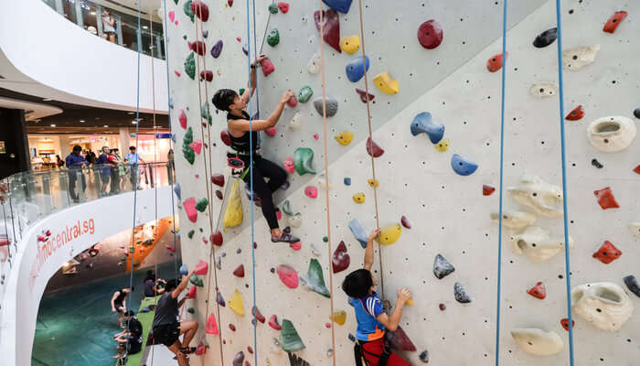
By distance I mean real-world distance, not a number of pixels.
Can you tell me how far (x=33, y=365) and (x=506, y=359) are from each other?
6968mm

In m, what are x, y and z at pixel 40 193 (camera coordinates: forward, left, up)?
(5.02, 3.72, -0.14)

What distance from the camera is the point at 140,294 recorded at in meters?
9.24

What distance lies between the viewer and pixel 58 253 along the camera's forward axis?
5090mm

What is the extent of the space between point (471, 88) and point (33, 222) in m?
5.13

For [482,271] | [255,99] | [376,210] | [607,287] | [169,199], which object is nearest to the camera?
[607,287]

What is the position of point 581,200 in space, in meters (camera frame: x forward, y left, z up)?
(1.29, -0.89, -0.06)

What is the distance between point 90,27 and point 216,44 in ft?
18.5

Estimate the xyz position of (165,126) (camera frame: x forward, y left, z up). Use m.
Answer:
(14.73, 6.02, 2.20)

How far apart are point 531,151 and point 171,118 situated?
105 inches

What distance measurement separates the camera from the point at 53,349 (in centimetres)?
631

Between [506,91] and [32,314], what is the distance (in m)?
4.39

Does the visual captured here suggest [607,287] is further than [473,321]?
No

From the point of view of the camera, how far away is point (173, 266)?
11703 millimetres

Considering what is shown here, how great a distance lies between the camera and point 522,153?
1.37 meters

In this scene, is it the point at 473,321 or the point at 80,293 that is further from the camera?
the point at 80,293

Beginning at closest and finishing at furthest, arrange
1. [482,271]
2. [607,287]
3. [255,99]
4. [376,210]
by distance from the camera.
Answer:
1. [607,287]
2. [482,271]
3. [376,210]
4. [255,99]

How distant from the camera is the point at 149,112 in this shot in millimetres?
9211

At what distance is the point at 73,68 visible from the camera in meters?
6.16

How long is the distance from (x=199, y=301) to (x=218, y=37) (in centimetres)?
201

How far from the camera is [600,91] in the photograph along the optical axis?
1222mm

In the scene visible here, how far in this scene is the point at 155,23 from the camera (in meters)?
8.89

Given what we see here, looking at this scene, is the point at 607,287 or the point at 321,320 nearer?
the point at 607,287
